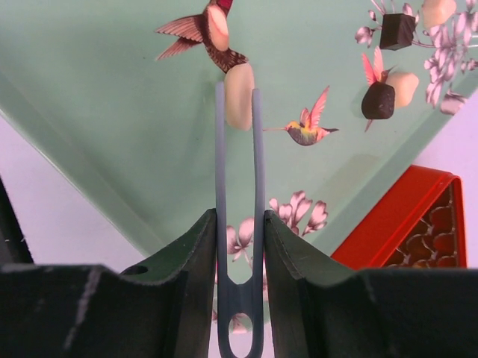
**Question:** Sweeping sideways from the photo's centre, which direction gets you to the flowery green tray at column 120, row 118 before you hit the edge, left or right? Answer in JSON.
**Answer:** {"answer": "left"}

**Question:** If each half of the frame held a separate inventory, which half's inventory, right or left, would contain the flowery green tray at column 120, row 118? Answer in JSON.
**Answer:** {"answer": "left"}

